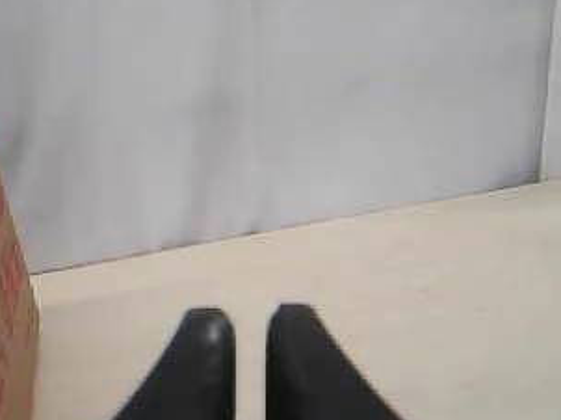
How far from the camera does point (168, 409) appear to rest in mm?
88

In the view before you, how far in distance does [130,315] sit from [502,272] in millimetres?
247

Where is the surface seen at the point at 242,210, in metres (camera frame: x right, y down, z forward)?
(-0.030, 0.001, 0.708)

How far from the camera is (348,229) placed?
698mm

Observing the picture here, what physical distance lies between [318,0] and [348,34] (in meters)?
0.034

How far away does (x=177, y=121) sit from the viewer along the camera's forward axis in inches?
26.43

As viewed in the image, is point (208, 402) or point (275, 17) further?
point (275, 17)

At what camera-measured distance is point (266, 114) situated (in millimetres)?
680

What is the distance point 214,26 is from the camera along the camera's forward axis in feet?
2.126

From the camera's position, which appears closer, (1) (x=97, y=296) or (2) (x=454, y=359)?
(2) (x=454, y=359)

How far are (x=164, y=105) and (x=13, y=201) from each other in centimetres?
13.4

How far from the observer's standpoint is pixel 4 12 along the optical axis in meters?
0.619

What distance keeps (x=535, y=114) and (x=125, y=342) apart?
1.181ft

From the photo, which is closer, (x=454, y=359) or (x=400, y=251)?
(x=454, y=359)

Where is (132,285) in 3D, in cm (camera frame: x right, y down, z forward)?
(-10.6, 5.4, 65.7)

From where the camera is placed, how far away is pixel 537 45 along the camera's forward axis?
0.699 m

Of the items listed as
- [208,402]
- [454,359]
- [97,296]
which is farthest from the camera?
[97,296]

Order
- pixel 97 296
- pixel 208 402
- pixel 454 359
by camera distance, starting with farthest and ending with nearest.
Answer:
pixel 97 296 → pixel 454 359 → pixel 208 402

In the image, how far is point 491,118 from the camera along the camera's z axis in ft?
2.344

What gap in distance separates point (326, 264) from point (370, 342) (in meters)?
0.110

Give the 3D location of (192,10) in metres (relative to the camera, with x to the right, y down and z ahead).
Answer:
(-0.062, -0.142, 0.640)

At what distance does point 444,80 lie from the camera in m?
0.696

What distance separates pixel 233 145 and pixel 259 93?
0.145 ft
